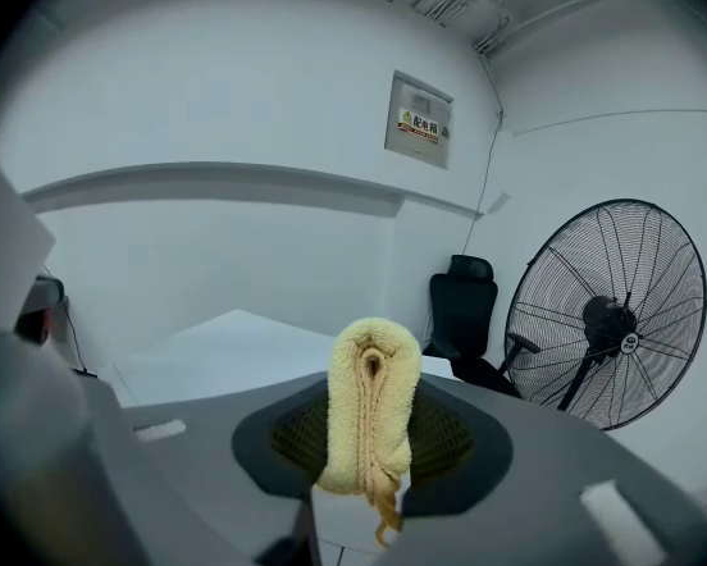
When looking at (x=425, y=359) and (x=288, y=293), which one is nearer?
(x=425, y=359)

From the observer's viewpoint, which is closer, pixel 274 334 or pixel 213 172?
pixel 274 334

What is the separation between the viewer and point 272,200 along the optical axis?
0.985 meters

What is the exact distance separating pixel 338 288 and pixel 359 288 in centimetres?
13.3

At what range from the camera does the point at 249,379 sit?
21.6cm

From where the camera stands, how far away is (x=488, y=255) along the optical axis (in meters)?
1.185

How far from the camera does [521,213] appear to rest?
0.951 m

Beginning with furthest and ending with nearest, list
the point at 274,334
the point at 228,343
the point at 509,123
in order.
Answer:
the point at 509,123 → the point at 274,334 → the point at 228,343

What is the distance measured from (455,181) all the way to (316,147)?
860 mm

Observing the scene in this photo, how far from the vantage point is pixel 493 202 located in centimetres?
112.7

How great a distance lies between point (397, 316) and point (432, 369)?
1.020 meters

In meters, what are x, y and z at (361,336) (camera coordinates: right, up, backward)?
(0.003, -0.023, -0.082)

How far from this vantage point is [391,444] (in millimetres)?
74

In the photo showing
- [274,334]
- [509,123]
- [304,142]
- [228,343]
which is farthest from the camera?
[509,123]

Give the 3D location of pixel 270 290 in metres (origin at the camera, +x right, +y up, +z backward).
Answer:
(-0.481, -0.041, -1.099)

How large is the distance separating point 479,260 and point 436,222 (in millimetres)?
402

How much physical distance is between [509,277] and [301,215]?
1366mm

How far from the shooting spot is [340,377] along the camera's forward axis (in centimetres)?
7.9

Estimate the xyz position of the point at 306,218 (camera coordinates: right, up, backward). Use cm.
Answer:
(-26.6, 36.2, -105.7)

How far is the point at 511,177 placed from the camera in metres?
0.982

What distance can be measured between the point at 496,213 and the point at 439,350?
1066 mm

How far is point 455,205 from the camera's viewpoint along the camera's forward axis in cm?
111.1

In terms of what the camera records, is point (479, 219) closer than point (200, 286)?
No
